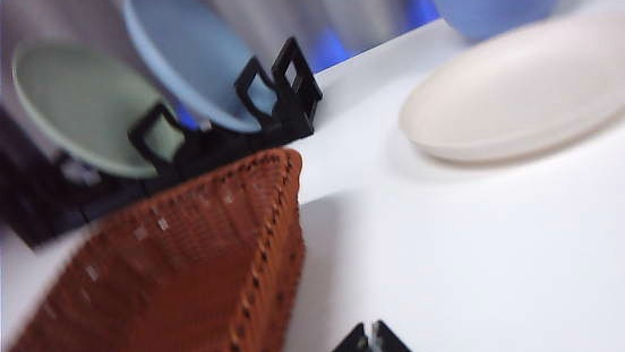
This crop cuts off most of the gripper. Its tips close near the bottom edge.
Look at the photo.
How far do I shift left or right to line up with the brown wicker basket at pixel (156, 332) (m)?
0.153 m to the left, approximately.
How far off is the brown wicker basket at pixel (156, 332) from whoever took this picture (m)?
I'd say 0.368 m.
